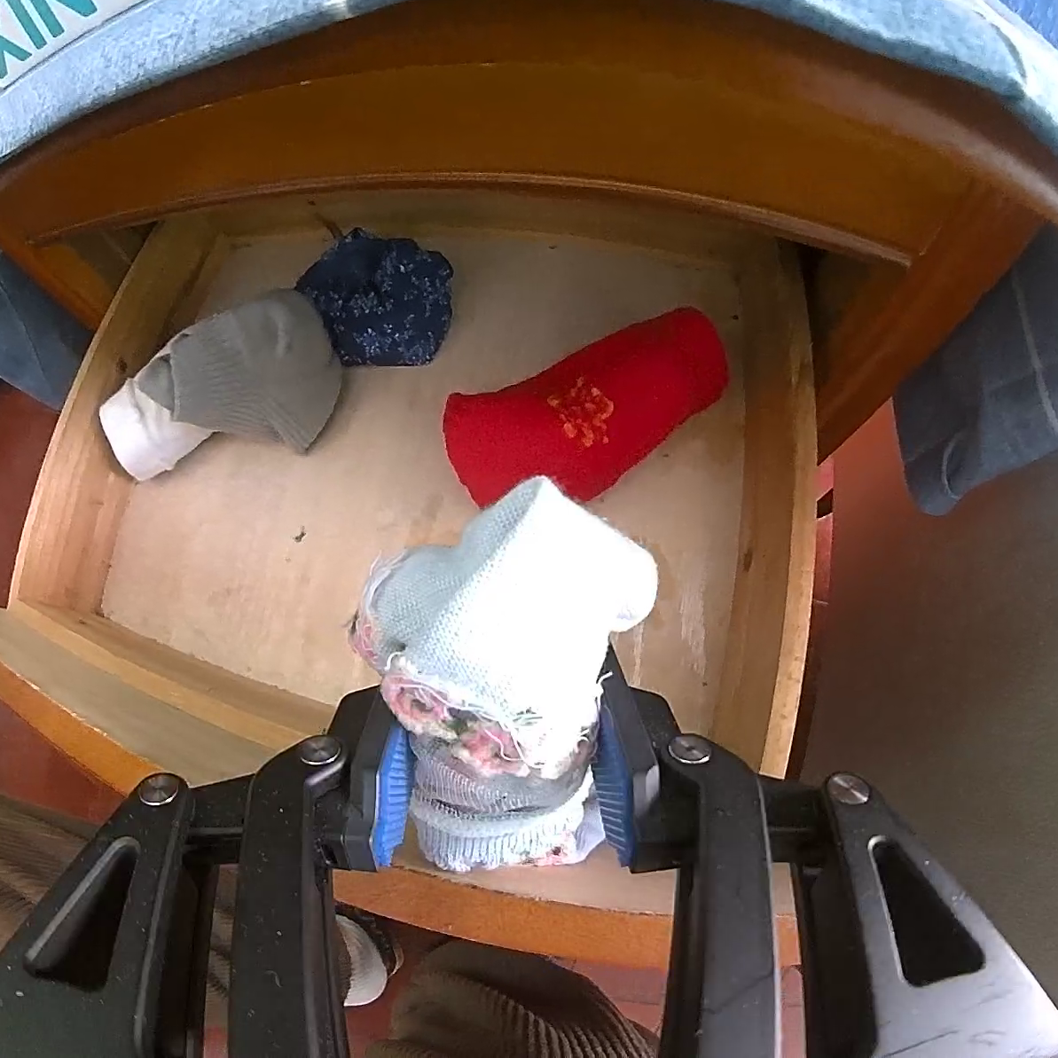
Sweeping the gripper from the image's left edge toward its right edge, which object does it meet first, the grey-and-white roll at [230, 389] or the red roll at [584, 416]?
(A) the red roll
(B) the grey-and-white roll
B
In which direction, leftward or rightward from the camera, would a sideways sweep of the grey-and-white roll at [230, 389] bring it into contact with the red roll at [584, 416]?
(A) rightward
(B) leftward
A
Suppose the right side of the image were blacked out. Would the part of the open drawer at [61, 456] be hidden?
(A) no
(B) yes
A
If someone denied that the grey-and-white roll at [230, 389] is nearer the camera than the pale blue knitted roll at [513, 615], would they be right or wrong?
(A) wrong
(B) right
B
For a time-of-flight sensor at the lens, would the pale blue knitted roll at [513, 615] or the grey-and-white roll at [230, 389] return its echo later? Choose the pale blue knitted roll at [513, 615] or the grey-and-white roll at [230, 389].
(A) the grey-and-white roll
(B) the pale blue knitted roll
A
